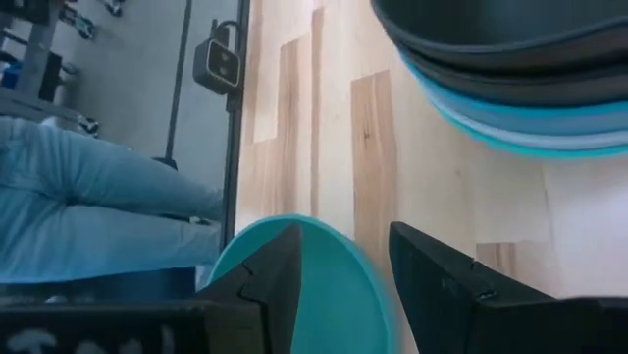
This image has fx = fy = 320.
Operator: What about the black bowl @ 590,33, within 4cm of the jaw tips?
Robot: No
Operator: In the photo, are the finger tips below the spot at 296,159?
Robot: Yes.
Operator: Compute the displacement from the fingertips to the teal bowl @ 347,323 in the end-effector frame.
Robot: Move 1.4cm to the right, 13.2cm down and 9.2cm forward.
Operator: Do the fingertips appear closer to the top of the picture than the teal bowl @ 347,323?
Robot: Yes.
